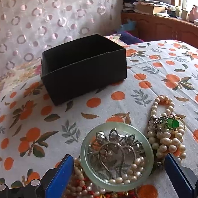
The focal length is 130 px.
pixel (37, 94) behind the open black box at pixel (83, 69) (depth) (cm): 6.0
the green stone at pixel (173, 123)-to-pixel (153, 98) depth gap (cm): 5.9
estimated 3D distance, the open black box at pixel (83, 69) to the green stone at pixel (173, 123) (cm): 13.3
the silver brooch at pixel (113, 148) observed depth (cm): 12.2
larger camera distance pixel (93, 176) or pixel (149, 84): pixel (149, 84)
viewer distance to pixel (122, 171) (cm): 11.2
